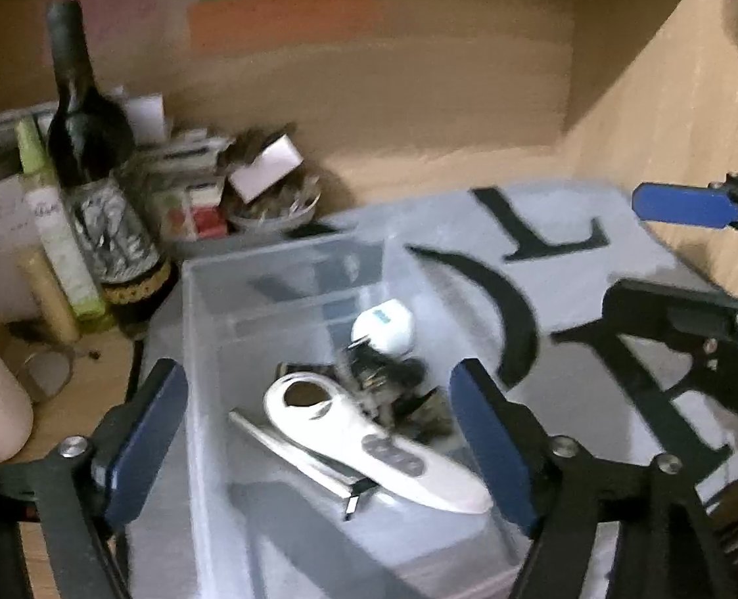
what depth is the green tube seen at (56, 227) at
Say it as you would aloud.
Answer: twenty-five centimetres
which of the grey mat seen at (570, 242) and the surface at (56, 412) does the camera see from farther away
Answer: the grey mat seen at (570, 242)
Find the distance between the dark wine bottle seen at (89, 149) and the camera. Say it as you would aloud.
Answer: twenty-one centimetres
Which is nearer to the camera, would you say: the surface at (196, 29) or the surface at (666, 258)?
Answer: the surface at (196, 29)
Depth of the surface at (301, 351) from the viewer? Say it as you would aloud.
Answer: thirty-one centimetres
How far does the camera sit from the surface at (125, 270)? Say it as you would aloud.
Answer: twenty-seven centimetres
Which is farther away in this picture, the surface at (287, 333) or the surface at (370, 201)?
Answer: the surface at (370, 201)
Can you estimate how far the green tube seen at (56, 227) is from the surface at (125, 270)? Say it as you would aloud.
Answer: eight centimetres
